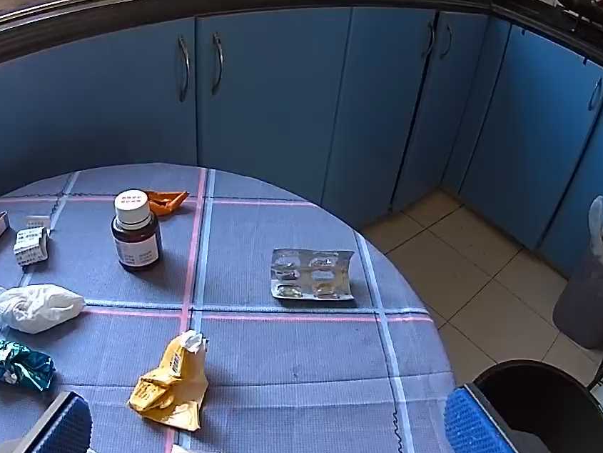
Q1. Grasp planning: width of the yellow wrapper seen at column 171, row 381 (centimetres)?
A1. 4.6 cm

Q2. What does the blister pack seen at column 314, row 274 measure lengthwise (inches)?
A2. 2.9 in

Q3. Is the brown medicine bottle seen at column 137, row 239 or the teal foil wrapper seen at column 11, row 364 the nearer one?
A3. the teal foil wrapper

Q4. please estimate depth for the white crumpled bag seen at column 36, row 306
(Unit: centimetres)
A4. 33.3 cm

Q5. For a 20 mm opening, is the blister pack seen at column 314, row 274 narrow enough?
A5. no

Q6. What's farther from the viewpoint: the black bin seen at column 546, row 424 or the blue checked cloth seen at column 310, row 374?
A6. the black bin

